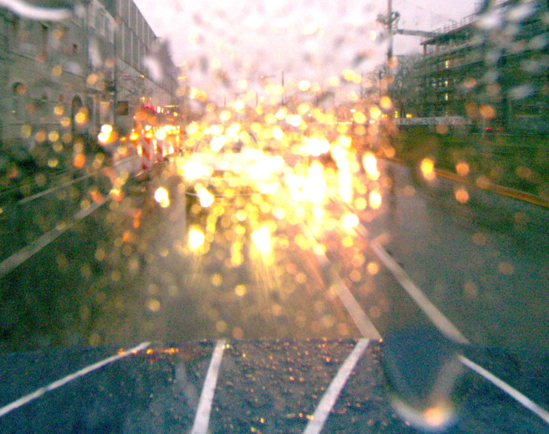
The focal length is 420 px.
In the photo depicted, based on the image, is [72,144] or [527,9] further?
[527,9]

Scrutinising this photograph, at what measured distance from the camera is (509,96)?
6545 centimetres

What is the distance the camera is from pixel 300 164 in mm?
18586

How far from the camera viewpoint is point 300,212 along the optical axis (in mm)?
8551

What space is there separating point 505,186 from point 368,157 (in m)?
9.54

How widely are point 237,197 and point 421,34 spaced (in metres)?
22.1

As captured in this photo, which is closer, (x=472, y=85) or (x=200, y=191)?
(x=200, y=191)

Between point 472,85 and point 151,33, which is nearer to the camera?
point 151,33

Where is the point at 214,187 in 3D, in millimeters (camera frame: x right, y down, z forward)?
(-1175, -570, 7976)

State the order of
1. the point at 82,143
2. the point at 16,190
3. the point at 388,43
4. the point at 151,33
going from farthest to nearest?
1. the point at 151,33
2. the point at 82,143
3. the point at 388,43
4. the point at 16,190

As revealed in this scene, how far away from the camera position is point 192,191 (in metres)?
8.13

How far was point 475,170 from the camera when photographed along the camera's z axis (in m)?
16.5

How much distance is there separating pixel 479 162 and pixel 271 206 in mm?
14863

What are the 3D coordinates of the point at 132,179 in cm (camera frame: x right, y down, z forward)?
(-405, -103, 1161)

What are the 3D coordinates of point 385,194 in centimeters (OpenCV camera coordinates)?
(260, -60, 1076)

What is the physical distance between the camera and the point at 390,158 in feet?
68.6

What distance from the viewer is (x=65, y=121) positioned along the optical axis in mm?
25553

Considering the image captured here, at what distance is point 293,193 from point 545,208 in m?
5.03

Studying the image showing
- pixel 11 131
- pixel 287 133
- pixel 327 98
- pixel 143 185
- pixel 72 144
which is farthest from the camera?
pixel 287 133

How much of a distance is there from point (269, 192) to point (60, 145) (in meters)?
21.0

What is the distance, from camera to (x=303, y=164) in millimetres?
18465

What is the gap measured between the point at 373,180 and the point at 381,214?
52.5 ft

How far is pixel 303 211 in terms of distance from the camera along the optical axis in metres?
8.79
